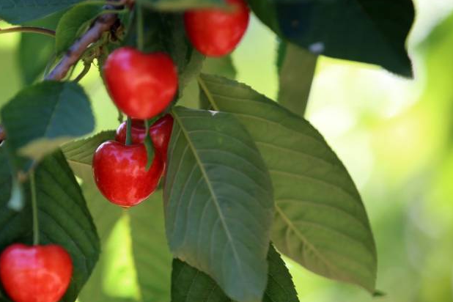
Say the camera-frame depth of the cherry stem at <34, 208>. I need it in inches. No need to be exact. The cherry stem at <34, 208> sits about 15 inches away.
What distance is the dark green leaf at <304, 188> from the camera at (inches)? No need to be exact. Roughly 17 inches.
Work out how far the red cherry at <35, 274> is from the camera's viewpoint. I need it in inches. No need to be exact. Roughly 15 inches from the viewpoint.
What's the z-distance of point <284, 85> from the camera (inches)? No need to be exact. 20 inches or so.
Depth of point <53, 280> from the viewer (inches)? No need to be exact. Point <53, 280> sits about 15 inches away.
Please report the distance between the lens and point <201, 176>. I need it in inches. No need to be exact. It's about 16 inches away.
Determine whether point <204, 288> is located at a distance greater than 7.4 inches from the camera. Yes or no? Yes
